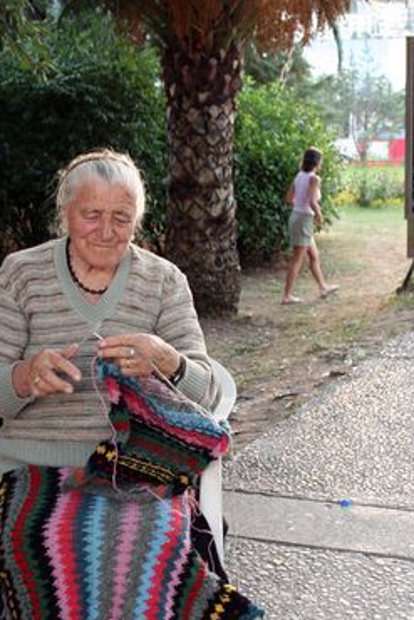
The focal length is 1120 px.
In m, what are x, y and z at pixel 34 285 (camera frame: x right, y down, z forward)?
(-0.48, -0.07, 3.11)

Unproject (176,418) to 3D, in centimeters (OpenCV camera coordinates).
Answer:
(-8, 28, 287)

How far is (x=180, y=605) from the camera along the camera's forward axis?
2698 millimetres

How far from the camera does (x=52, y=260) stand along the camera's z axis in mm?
3152

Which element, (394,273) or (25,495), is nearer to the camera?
(25,495)

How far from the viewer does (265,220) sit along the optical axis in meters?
14.8

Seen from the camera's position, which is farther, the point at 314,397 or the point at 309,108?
the point at 309,108

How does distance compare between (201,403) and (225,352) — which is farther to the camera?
(225,352)

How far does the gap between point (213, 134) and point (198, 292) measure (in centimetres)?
152

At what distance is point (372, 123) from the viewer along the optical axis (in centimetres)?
5541

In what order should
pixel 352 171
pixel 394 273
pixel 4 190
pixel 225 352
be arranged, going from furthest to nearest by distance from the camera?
pixel 352 171
pixel 394 273
pixel 4 190
pixel 225 352

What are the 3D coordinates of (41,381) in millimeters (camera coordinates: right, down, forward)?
(-421, 181, 2840)

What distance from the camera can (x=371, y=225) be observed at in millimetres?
21562

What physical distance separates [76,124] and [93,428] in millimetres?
8754

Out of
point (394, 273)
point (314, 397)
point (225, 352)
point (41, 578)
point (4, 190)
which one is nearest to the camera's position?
point (41, 578)

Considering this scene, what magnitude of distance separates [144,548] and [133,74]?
9530 mm

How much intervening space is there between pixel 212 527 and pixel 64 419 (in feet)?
1.62

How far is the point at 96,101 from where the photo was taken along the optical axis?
11.3 m

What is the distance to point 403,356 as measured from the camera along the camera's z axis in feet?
24.4

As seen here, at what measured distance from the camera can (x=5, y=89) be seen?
37.5 ft

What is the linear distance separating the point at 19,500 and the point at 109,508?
9.6 inches

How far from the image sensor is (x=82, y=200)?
311 cm

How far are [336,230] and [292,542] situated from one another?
53.5ft
